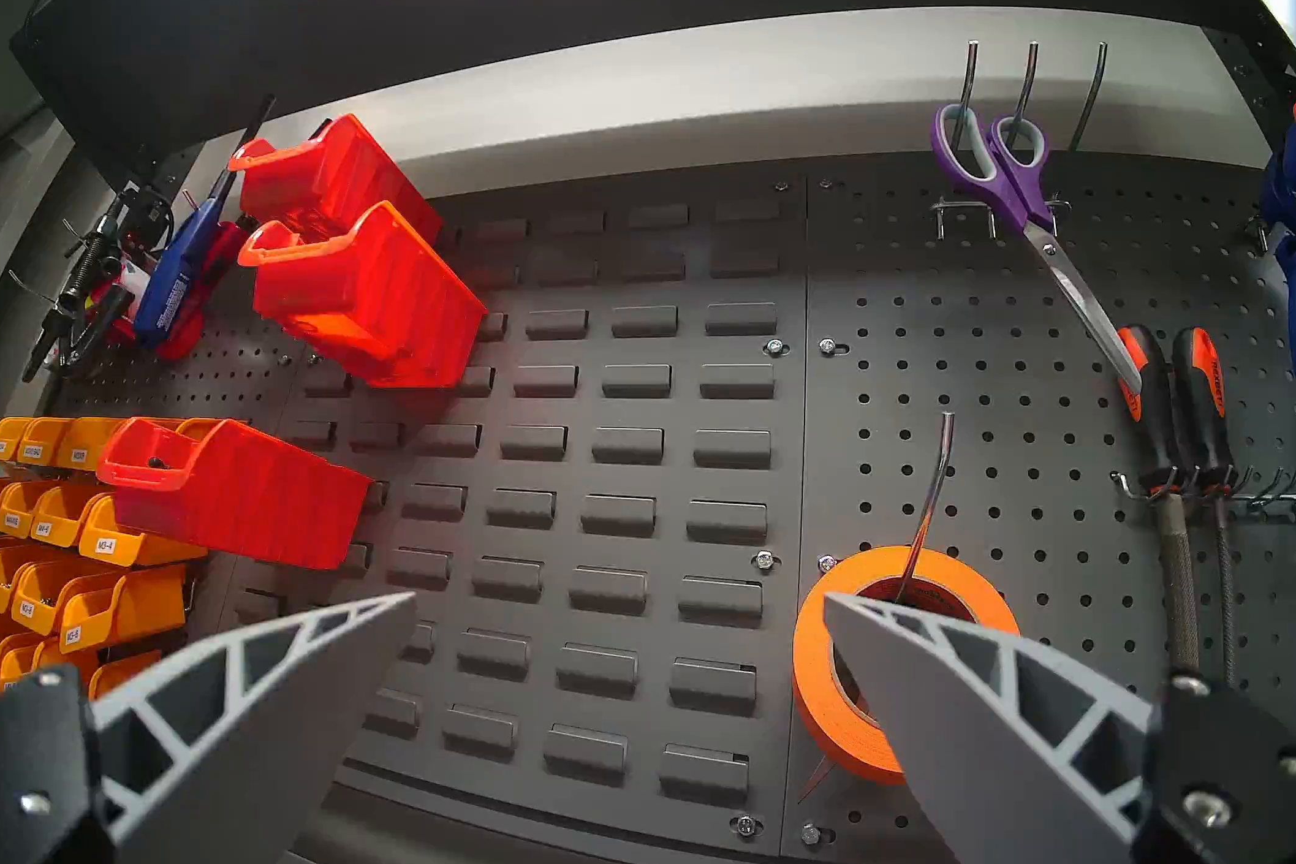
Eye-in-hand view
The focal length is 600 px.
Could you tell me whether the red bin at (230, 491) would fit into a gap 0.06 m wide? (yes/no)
no
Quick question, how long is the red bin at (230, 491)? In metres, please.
0.177 m
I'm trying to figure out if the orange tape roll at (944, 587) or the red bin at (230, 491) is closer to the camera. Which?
the orange tape roll
